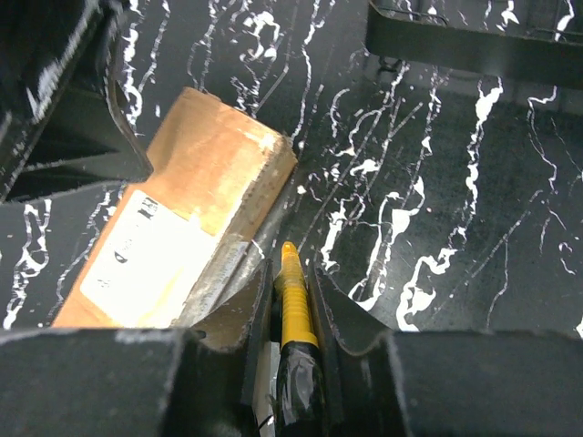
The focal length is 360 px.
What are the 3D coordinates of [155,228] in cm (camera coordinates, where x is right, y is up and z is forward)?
(-8.6, -0.4, 22.0)

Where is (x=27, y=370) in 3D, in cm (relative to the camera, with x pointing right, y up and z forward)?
(-2.4, -1.3, 3.2)

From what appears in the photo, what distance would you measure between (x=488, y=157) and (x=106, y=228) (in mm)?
275

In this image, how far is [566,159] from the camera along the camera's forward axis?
259 mm

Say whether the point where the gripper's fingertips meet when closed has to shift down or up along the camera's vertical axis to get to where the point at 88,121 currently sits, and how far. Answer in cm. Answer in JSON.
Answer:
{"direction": "up", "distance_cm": 6.2}

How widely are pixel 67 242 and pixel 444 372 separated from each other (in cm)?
35.3

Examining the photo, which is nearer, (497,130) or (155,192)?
(155,192)

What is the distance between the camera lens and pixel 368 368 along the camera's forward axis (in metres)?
0.038

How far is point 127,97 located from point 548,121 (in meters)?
0.342

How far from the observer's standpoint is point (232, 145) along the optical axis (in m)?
0.216

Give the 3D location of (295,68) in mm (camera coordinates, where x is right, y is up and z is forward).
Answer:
(0, 126, 292)

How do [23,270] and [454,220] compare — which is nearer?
[454,220]

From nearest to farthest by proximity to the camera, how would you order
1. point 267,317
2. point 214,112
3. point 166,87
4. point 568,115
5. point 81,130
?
point 267,317
point 81,130
point 214,112
point 568,115
point 166,87

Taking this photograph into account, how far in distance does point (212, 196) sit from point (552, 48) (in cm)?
21.6

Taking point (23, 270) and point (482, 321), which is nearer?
point (482, 321)

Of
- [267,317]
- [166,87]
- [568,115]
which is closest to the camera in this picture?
[267,317]

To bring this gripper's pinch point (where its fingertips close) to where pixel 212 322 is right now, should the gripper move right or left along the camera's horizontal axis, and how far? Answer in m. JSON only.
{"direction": "left", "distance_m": 0.018}

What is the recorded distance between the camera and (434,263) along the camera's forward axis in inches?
10.58

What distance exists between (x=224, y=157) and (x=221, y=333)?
0.156 metres

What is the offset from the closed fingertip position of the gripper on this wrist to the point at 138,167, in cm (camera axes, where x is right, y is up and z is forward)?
(-8.2, 4.9, 4.1)

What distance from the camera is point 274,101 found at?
29.3 cm

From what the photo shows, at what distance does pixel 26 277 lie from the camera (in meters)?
0.316

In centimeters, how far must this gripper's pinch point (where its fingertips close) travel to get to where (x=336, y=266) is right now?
13.5

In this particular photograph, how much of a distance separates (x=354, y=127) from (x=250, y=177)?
111 millimetres

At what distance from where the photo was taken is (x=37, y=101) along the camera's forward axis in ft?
0.381

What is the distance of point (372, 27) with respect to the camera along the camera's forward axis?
0.765ft

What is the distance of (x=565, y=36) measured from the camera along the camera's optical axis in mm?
263
